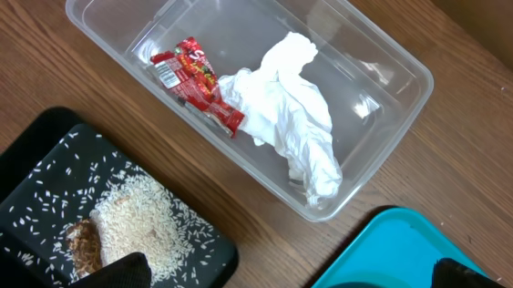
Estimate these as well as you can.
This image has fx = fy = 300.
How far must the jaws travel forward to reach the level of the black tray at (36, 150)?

Approx. 24.4cm.

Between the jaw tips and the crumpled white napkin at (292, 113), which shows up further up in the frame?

The crumpled white napkin at (292, 113) is further up in the frame.

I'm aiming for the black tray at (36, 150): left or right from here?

From what I can see, left.

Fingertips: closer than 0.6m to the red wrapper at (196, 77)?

yes

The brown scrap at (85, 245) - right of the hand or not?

no

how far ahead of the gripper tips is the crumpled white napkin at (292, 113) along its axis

Something like 24.2cm.

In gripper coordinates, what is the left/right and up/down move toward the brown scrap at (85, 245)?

It's 22.9cm left and 15.0cm down.

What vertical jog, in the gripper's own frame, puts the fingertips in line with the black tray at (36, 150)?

It's 6.4cm down in the gripper's frame.

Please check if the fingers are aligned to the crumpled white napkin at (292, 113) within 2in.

yes

